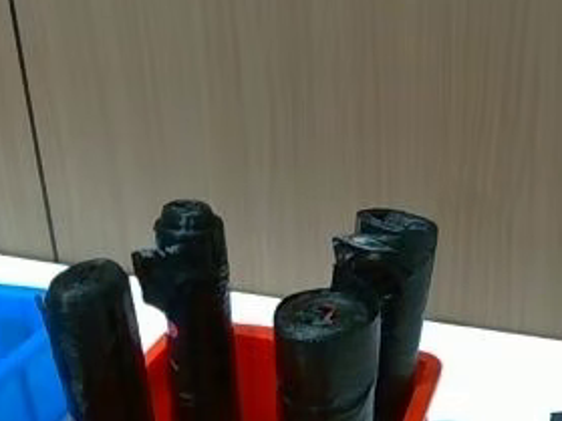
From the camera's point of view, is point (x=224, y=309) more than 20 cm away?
Yes.
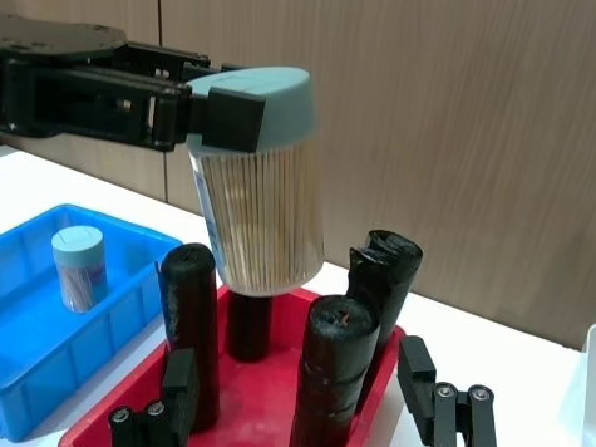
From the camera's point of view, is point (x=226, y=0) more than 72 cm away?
No.
